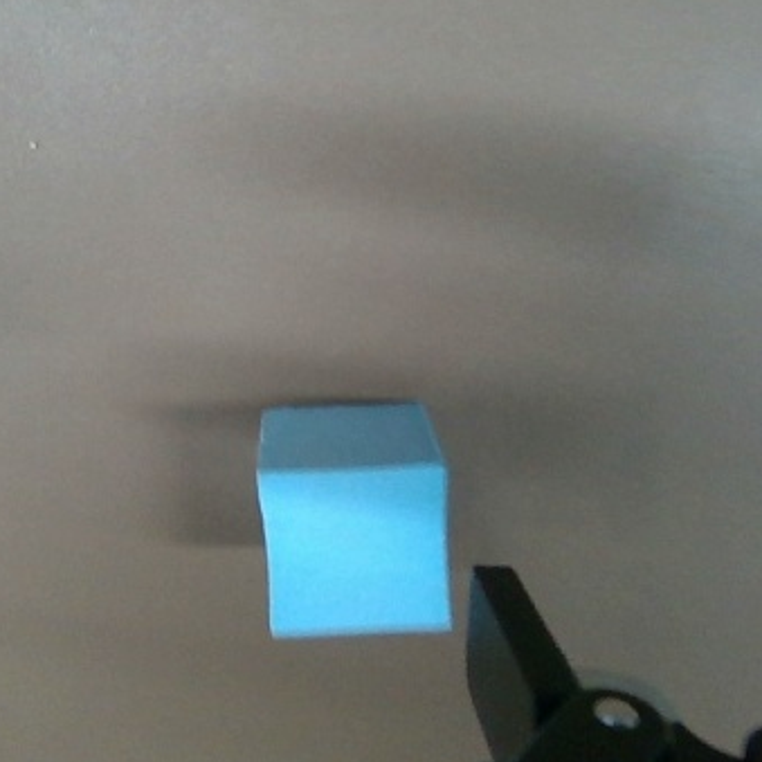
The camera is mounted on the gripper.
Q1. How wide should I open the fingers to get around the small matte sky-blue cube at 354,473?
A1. Maybe 6.0 cm.

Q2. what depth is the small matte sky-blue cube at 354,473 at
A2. Looks like 28.1 cm.

